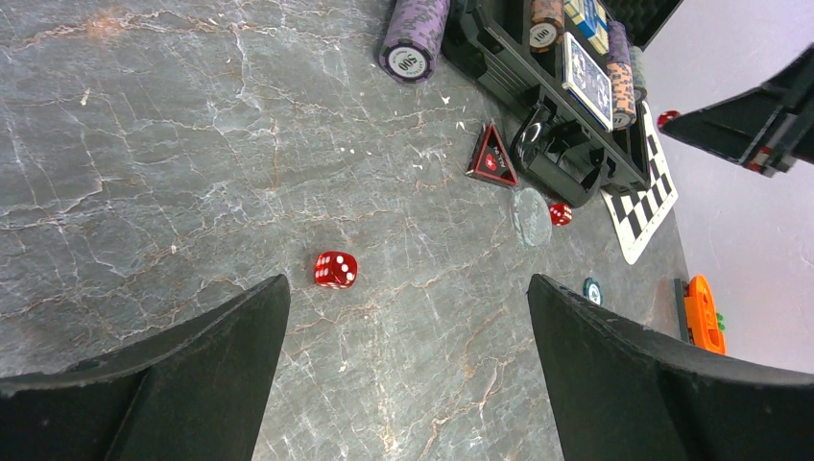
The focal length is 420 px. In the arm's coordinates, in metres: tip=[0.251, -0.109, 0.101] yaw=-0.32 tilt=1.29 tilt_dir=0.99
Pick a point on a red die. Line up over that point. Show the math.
Red die: pixel (336, 270)
Spot straight below the gripper: (290, 309)
Gap right in the image ≈ 0.017 m
Gap up in the image ≈ 0.021 m
Image right, in the arm's axes = (cos(yaw), sin(yaw)) = (cos(-0.32), sin(-0.32)) = (0.949, -0.315)
Image up, in the arm's axes = (-sin(yaw), cos(yaw)) = (0.315, 0.949)
Move = gap right · image right + gap up · image up = 0.017 · (0.949, -0.315) + 0.021 · (0.315, 0.949) = (0.023, 0.015) m
Goal = tip + move = (0.251, -0.109) + (0.023, 0.015) = (0.274, -0.094) m
Distance to move = √(0.023² + 0.015²) = 0.027 m
Lined up to begin with (within 0.02 m)? 0.027 ≥ 0.02, so no
